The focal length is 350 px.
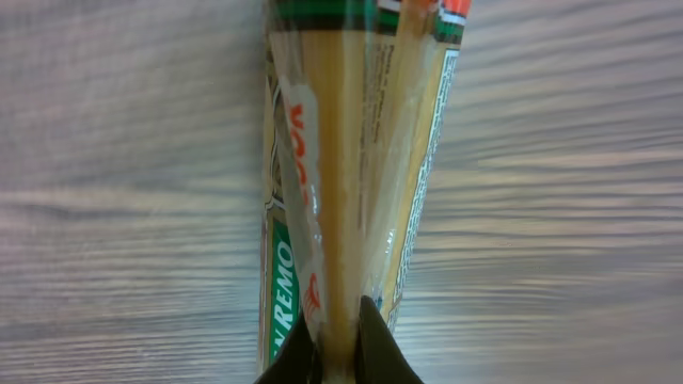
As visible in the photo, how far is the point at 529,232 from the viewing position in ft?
0.574

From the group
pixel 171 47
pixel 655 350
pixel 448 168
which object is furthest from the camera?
pixel 655 350

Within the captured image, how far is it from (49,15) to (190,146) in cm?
7.1

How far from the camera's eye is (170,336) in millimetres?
182

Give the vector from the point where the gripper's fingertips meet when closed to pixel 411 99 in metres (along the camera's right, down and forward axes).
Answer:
(0.027, -0.068, 0.032)

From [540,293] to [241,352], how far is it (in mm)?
166

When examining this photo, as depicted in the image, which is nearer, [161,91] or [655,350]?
[161,91]

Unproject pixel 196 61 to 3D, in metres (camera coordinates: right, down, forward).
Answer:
(-0.058, -0.053, 0.142)

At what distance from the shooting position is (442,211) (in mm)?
169

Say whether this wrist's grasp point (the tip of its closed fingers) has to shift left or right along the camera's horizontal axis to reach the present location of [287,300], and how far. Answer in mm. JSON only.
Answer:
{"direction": "left", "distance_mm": 21}

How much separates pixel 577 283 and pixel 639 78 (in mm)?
106

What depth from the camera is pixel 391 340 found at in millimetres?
69

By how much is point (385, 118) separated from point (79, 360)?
0.204 m

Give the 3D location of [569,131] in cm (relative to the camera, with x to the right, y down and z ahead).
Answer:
(10.8, -2.7, 16.0)

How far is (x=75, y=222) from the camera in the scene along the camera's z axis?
0.526ft

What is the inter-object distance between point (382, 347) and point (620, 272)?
18.8 centimetres

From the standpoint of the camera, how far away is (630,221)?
17.7 cm

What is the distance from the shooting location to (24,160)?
0.151 m

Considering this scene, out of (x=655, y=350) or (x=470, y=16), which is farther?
(x=655, y=350)

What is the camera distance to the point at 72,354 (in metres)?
0.183

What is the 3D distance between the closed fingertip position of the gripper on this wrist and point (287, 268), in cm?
5.1

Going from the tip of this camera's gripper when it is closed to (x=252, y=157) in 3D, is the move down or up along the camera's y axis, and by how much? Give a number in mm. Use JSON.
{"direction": "up", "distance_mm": 50}

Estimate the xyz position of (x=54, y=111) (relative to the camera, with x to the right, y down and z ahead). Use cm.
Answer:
(-12.0, -3.4, 14.5)

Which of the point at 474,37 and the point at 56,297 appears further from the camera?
the point at 56,297

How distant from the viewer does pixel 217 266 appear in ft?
0.562

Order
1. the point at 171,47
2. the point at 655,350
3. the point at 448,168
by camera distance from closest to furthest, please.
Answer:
the point at 171,47 → the point at 448,168 → the point at 655,350

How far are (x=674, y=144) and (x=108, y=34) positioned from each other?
0.259 metres
